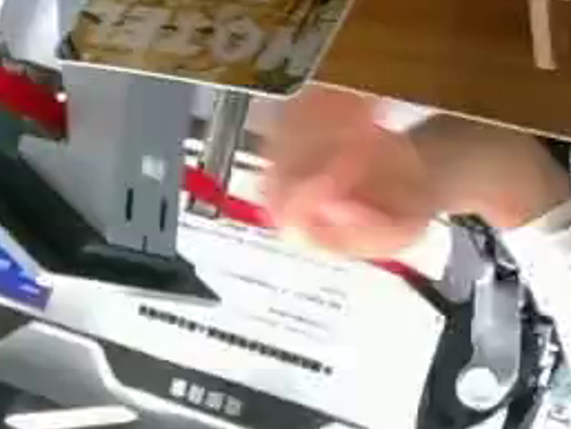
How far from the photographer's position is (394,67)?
208 millimetres

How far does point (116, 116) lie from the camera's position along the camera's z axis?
4.570 ft

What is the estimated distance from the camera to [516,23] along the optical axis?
0.20 metres

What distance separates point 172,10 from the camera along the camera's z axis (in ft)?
0.63

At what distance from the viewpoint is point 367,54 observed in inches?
8.31

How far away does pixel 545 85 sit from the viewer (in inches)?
7.63

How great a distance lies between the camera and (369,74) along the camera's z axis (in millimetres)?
210

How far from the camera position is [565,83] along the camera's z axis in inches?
7.57
